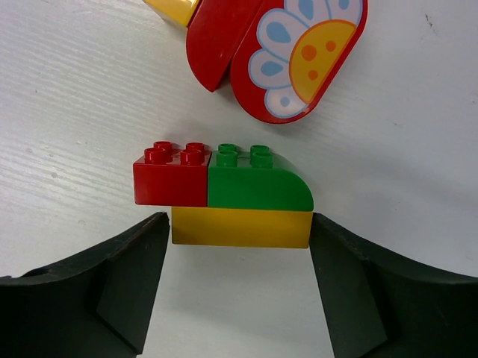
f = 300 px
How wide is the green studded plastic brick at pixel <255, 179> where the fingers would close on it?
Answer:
1.5 in
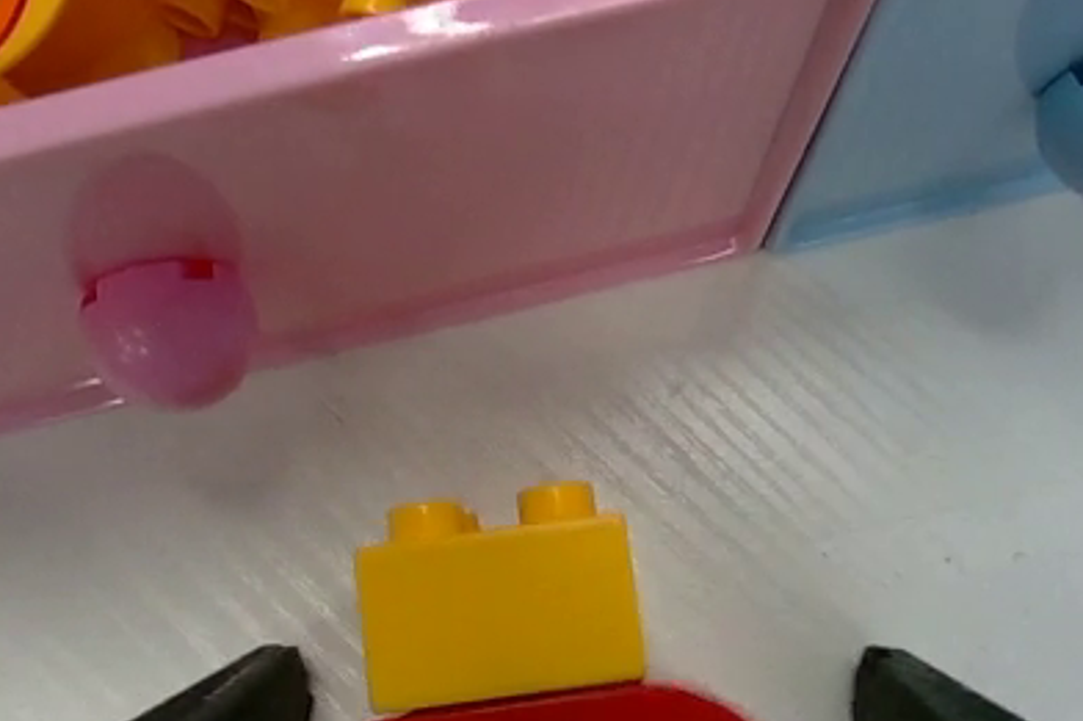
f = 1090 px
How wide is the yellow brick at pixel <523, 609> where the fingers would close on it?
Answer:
0.7 in
